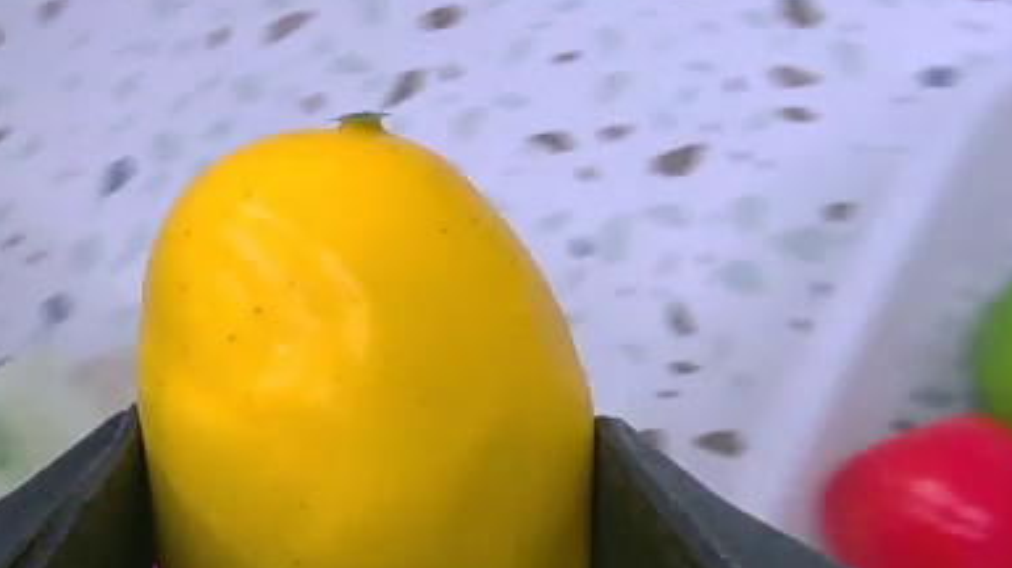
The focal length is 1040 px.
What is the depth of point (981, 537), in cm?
32.4
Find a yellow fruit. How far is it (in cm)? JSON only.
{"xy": [366, 395], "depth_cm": 11.4}
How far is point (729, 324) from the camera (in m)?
0.45
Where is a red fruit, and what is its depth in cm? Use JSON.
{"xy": [950, 511], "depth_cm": 32.8}
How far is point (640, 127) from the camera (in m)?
0.49
